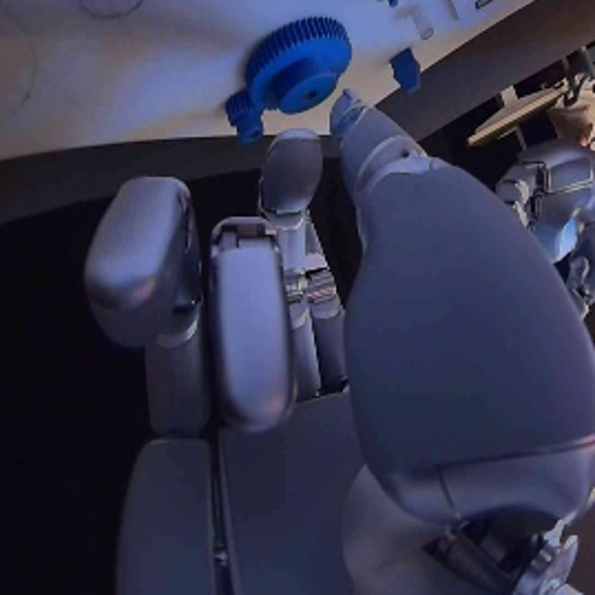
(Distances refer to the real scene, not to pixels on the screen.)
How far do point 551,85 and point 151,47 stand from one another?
1.64 m

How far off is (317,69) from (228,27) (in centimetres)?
4.8

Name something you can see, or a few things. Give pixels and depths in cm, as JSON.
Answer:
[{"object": "gear", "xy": [299, 69], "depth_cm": 12.7}]

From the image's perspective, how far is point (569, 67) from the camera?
30.01 inches

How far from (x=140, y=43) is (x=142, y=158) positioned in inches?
4.43

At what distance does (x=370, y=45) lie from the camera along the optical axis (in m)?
0.15

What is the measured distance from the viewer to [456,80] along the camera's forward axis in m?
0.28

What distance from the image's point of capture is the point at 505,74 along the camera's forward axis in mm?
320

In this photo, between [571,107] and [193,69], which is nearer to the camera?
[193,69]

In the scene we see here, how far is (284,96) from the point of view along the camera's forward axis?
13.7cm

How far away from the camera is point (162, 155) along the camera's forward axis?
202 millimetres

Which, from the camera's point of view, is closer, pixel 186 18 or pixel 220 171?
pixel 186 18

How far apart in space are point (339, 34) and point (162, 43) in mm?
83

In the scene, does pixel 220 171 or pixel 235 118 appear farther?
pixel 220 171

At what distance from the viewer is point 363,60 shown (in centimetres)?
16.8

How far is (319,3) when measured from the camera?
10.5cm

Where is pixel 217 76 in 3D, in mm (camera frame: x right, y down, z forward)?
(-44, -85, 131)

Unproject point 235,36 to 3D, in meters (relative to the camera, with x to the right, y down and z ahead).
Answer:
(-0.032, -0.087, 0.108)
